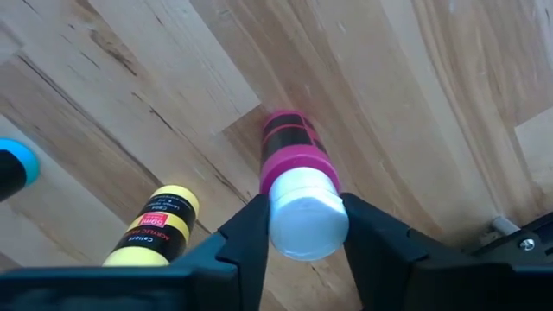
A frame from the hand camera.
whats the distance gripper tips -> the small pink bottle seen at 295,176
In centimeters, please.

1.4 cm.

